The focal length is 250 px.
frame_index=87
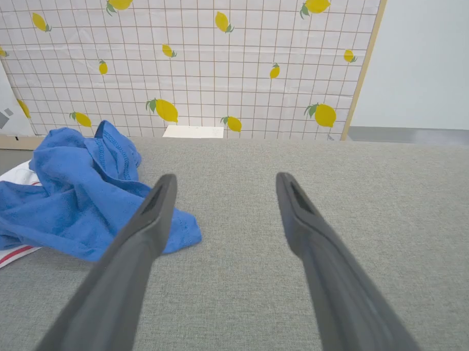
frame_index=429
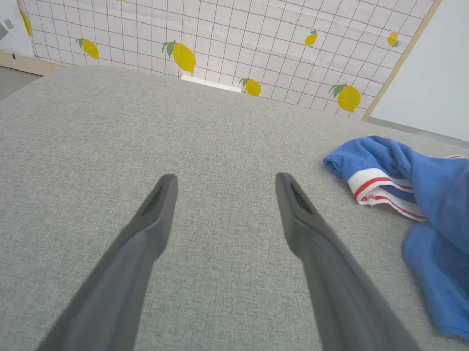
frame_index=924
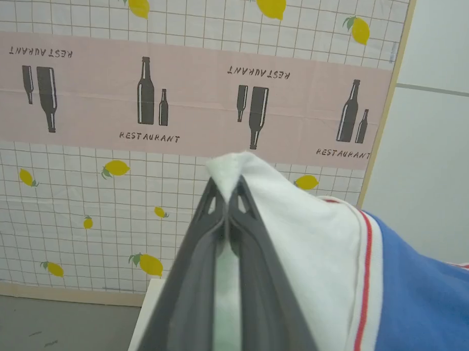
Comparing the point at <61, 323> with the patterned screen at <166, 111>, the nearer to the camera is the patterned screen at <166, 111>.
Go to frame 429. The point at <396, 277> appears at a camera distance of twenty centimetres.
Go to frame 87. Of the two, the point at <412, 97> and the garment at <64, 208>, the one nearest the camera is the garment at <64, 208>.
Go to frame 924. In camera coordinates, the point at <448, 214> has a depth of one hundred fifteen centimetres.
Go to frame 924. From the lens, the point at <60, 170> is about seventy-one centimetres away.
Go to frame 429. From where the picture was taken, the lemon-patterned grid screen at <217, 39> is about seventy-eight centimetres away.
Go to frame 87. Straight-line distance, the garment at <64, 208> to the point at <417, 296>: thirty-two centimetres.
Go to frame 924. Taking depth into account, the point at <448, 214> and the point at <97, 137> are one hundred forty-five centimetres apart.
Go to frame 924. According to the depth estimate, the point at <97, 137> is sixty-nine centimetres from the camera.
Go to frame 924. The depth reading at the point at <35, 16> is fifty-six centimetres.
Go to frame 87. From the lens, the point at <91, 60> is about seventy-nine centimetres away.
